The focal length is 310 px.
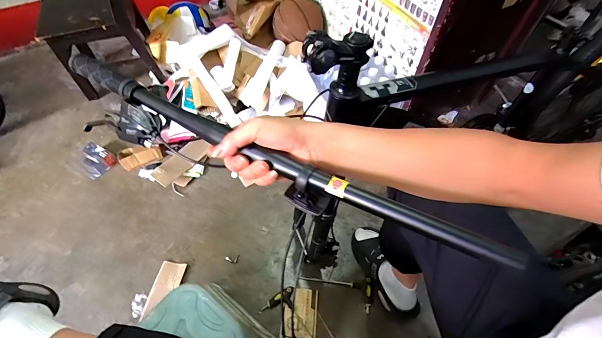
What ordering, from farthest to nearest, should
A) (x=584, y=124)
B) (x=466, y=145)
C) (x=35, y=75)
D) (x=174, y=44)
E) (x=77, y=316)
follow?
1. (x=35, y=75)
2. (x=174, y=44)
3. (x=584, y=124)
4. (x=77, y=316)
5. (x=466, y=145)

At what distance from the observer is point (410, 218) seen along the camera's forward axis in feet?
1.017

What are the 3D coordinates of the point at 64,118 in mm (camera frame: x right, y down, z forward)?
(-958, -205, 1250)

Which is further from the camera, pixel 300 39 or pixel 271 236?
pixel 300 39

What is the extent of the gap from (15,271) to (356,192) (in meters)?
1.119

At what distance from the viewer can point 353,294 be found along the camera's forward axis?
870mm

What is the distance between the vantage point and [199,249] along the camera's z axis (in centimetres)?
94.9

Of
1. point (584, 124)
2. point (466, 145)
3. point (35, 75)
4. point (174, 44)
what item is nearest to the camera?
point (466, 145)

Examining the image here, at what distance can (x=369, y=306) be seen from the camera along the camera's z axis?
2.769 feet

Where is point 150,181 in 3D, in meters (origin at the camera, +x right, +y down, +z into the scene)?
(-0.529, 0.042, 1.080)

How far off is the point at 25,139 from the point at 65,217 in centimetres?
44.4

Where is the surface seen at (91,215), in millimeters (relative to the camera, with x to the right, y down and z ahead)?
(-684, 153, 1005)

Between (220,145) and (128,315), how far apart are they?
74.7 cm

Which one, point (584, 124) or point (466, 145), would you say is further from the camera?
point (584, 124)

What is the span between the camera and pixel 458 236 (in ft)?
0.966

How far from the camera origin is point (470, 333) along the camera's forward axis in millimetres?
469

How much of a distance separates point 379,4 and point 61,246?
132.2 centimetres

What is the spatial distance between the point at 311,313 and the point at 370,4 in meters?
1.063

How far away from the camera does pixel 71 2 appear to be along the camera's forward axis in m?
1.139

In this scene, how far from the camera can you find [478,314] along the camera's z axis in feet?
1.533

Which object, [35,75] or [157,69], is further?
[35,75]

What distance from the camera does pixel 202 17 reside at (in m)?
1.420

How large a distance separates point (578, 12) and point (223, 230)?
6.584ft
